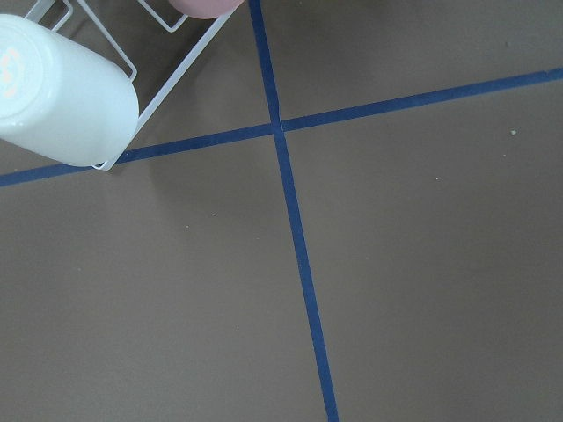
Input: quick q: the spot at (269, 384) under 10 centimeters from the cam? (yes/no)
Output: No
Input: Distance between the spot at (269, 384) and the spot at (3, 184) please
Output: 29.2 centimeters
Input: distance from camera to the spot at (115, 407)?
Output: 36.1 centimeters
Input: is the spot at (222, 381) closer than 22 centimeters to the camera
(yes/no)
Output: No
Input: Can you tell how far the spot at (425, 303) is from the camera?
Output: 35.5 centimeters
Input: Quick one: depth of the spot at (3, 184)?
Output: 35.7 centimeters
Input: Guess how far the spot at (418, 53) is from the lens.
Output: 35.0 centimeters
